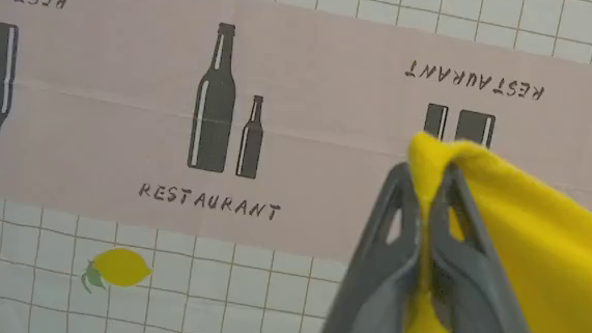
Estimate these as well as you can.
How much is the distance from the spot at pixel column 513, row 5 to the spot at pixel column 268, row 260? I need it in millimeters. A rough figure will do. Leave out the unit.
440
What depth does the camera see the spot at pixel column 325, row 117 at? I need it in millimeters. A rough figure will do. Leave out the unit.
625
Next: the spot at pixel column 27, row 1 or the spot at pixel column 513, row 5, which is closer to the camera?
spot at pixel column 513, row 5
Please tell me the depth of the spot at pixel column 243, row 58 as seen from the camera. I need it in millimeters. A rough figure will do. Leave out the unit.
629
